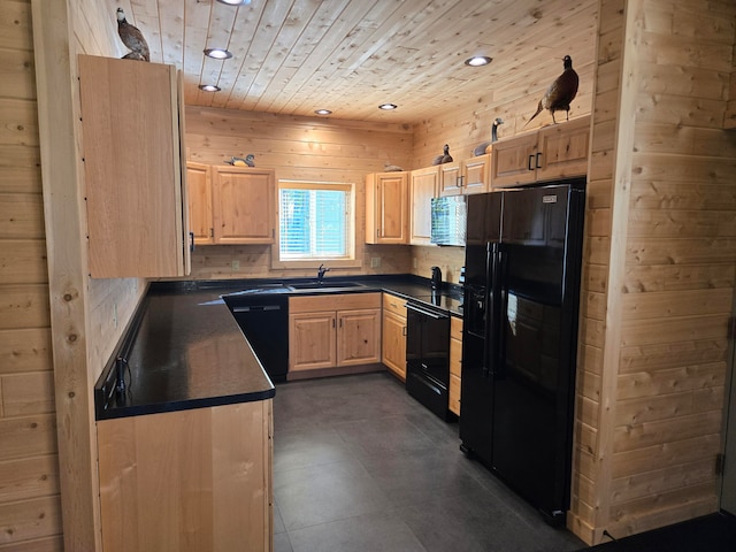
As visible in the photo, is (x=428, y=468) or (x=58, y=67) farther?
(x=428, y=468)

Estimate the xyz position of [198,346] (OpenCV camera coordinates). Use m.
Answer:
(-0.90, 0.38, 2.54)

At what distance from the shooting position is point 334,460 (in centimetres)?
310

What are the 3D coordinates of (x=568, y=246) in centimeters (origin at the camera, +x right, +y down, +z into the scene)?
(97, -14, 230)

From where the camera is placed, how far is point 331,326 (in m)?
4.75

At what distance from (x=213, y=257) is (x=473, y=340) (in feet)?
9.82

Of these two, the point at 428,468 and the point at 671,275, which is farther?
the point at 428,468

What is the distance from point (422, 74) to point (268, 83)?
1247mm

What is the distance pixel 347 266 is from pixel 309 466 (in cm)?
277

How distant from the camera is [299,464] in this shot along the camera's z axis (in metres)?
3.04

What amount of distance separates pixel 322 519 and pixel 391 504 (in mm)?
394

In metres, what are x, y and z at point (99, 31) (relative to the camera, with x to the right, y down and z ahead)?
(-1.21, -1.10, 2.15)

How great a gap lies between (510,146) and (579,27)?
0.74 meters

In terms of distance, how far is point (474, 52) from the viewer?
10.2 feet

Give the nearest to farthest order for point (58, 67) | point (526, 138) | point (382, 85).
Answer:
1. point (58, 67)
2. point (526, 138)
3. point (382, 85)

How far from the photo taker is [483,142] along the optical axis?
4246 mm

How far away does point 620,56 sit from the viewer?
213 cm

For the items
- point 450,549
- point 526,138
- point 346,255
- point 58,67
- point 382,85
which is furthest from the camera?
point 346,255

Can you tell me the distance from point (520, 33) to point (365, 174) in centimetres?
279

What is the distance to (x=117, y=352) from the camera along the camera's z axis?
7.28 feet

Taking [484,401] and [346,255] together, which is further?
[346,255]

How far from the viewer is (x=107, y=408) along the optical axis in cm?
163

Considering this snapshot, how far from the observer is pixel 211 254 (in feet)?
16.1
